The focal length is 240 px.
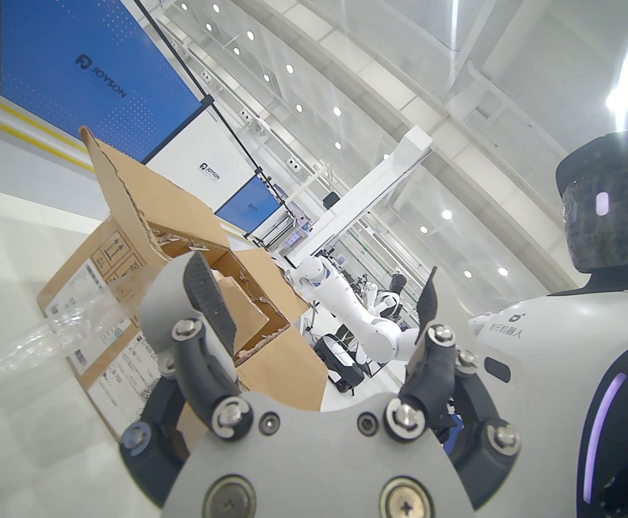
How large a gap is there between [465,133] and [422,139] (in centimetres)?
98.3

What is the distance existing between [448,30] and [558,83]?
1899 millimetres

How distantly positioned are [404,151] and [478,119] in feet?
4.838

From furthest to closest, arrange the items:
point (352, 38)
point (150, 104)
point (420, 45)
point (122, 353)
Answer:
point (352, 38)
point (420, 45)
point (150, 104)
point (122, 353)

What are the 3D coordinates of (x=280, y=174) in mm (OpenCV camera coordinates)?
(-1191, -2682, 7360)

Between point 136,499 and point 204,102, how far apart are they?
2.643 metres

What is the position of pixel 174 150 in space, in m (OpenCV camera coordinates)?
(-1.458, -1.109, 2.306)

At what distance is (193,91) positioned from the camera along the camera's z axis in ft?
6.554

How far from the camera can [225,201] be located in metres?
3.504

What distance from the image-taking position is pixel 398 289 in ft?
9.813

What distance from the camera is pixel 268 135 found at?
737.6 cm

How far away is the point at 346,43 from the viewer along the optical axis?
4857 mm

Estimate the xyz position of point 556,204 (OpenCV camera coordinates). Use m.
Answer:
(4.567, -1.061, 4.210)

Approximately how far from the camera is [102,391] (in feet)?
0.810

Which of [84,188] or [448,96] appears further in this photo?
[448,96]

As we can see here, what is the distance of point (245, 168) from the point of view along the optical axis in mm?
3132

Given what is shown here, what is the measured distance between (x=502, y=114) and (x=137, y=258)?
5.707 metres

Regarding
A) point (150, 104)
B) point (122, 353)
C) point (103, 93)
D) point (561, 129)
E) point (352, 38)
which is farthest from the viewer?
point (352, 38)

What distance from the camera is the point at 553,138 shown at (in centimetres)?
359.4

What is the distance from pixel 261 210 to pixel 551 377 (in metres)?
4.417

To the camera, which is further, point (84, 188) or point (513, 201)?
point (513, 201)

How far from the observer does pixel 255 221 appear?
4539mm
